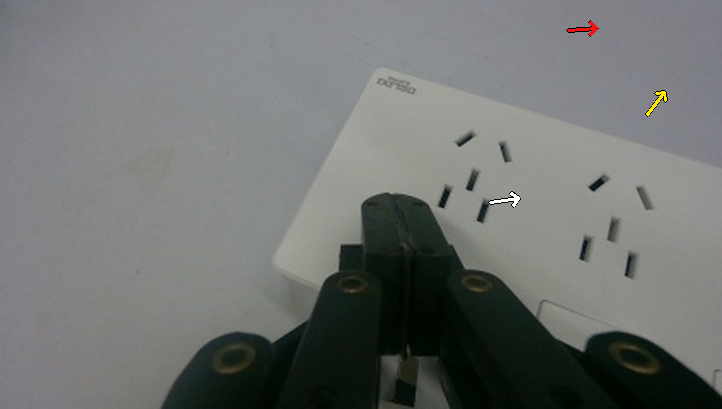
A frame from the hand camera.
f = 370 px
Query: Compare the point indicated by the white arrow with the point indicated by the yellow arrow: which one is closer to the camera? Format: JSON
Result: {"estimate": "point indicated by the white arrow"}
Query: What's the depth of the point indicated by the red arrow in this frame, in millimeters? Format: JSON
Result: {"estimate_mm": 175}
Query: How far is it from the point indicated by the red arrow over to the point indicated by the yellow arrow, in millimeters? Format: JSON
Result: {"estimate_mm": 44}
